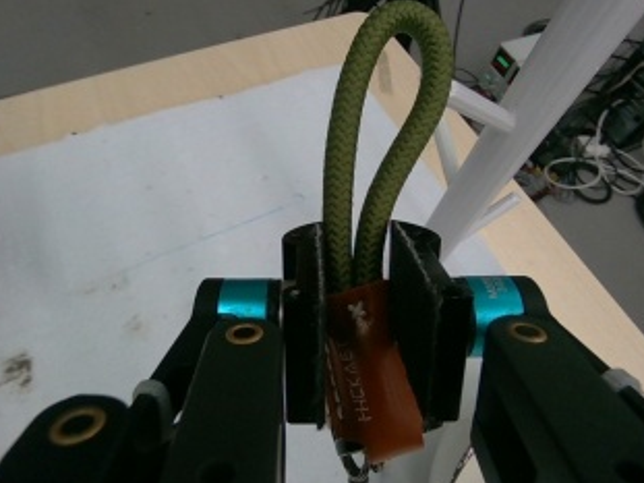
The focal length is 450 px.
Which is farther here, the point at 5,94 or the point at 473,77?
the point at 473,77

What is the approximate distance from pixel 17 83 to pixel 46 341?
49.88 inches

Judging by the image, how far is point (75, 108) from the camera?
0.40 metres

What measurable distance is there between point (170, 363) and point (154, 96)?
1.298ft

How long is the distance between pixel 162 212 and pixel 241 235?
6.3 centimetres

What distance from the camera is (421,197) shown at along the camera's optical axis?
1.232ft

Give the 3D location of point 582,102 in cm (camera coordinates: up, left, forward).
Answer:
(41.0, -77.0, 134.4)

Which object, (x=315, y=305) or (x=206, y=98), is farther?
(x=206, y=98)

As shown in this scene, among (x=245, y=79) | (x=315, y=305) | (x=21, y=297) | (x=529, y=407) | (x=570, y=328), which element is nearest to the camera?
(x=529, y=407)

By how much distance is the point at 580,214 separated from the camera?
1.22 metres

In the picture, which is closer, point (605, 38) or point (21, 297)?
point (605, 38)

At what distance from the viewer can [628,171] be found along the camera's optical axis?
1.29 meters

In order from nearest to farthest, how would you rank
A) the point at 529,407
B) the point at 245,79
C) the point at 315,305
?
the point at 529,407 → the point at 315,305 → the point at 245,79

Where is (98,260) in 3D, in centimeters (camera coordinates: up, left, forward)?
(-1.3, 15.9, 31.4)

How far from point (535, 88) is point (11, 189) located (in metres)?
0.36

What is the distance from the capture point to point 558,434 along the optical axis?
0.05 metres

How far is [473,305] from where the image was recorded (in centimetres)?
7.7

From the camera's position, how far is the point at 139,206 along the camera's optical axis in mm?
339

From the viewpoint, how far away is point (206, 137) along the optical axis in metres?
0.38

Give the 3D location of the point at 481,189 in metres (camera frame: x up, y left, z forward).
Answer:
(0.022, -0.067, 0.191)

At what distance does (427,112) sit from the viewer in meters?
0.10

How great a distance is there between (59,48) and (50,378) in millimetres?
1371

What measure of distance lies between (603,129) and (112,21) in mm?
1532
